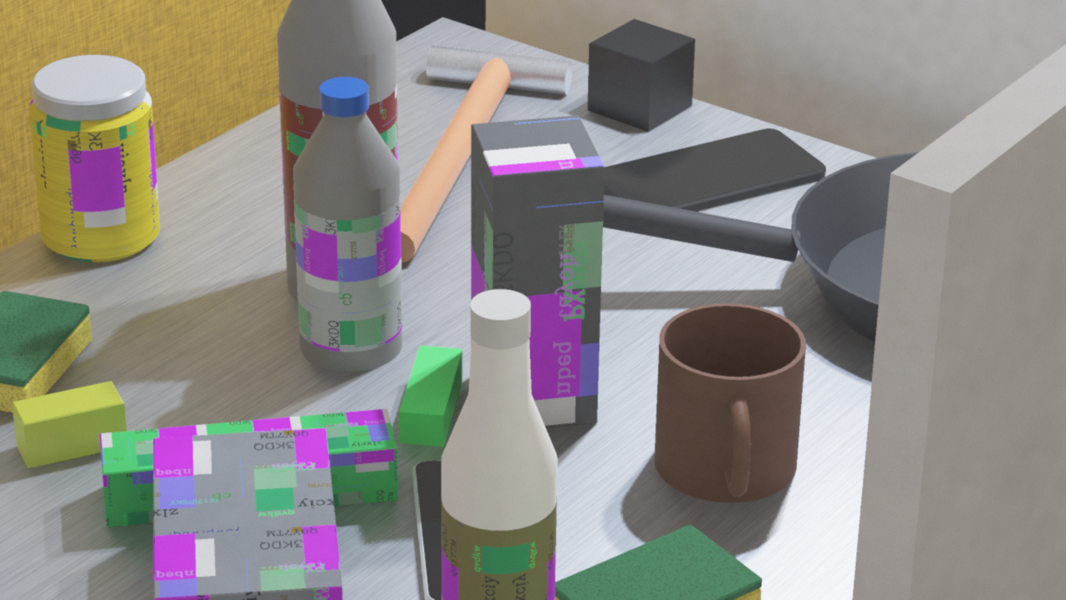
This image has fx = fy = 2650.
Query: In terms of distance from the camera, by what margin does the phone @ <715, 172> exceed the sponge @ <37, 343>? Reply in plain English.
Result: Relative to the camera, the phone @ <715, 172> is deeper than the sponge @ <37, 343> by 0.8 feet.
Query: How far do you reckon the spot at <846, 242> is from the phone @ <715, 172>? Reply in plain English.
Result: The actual distance between the spot at <846, 242> and the phone @ <715, 172> is close to 0.4 feet.
Query: Could you estimate how far the bottle @ <348, 237> is from the camera? Reply in plain English.
Result: The depth of the bottle @ <348, 237> is 5.4 feet.
Query: dist the box @ <544, 250> to the sponge @ <37, 343>? Reply in plain English.
Result: Measured point to point, the box @ <544, 250> and the sponge @ <37, 343> are 1.1 feet apart.
Query: What is the depth value of the box @ <544, 250>? Reply in plain English.
Result: Along the camera's viewing axis, the box @ <544, 250> is 5.2 feet out.
Query: Guess how far the spot at <768, 286> is from the lens. Reply in plain English.
Result: The camera is separated from the spot at <768, 286> by 5.9 feet.
Query: 9.9 feet: is the spot at <570, 504> farther than that from the camera?
Result: No
Query: depth of the spot at <846, 242>
Reply in plain English.
Result: The distance between the lens and the spot at <846, 242> is 6.0 feet.
